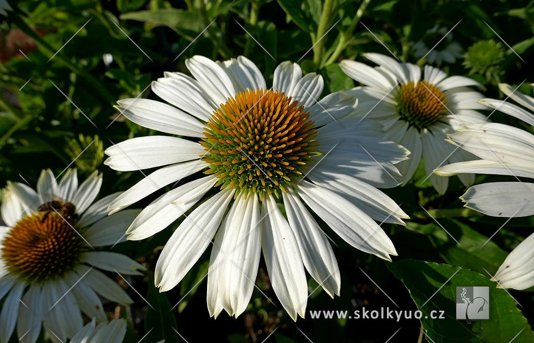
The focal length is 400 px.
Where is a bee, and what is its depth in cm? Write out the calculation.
Location: (59, 208)
Edge pixels: (37, 207), (75, 210)
Size in pixels = √((75 − 37)² + (210 − 207)²) = 38 px
Actual size ≈ 1.5 cm
Distance = focal length × actual size / size in pixels = 400 × 1.5 / 38 = 15.8 cm
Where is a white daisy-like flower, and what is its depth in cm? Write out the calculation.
Location: (256, 178)
Edge pixels: (109, 147), (401, 222)
Size in pixels = √((401 − 109)² + (222 − 147)²) = 301 px
Actual size ≈ 9.2 cm
Distance = focal length × actual size / size in pixels = 400 × 9.2 / 301 = 12.2 cm
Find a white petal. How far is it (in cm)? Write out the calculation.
Location: (283, 260)
Edge pixels: (266, 195), (295, 320)
Size in pixels = √((295 − 266)² + (320 − 195)²) = 128 px
Actual size ≈ 3.5 cm
Distance = focal length × actual size / size in pixels = 400 × 3.5 / 128 = 10.9 cm
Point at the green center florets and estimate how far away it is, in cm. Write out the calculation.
Location: (258, 142)
Edge pixels: (203, 158), (313, 127)
Size in pixels = √((313 − 203)² + (158 − 127)²) = 114 px
Actual size ≈ 3.5 cm
Distance = focal length × actual size / size in pixels = 400 × 3.5 / 114 = 12.3 cm
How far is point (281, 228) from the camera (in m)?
0.113
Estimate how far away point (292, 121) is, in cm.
12.4
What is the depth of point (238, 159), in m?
0.121
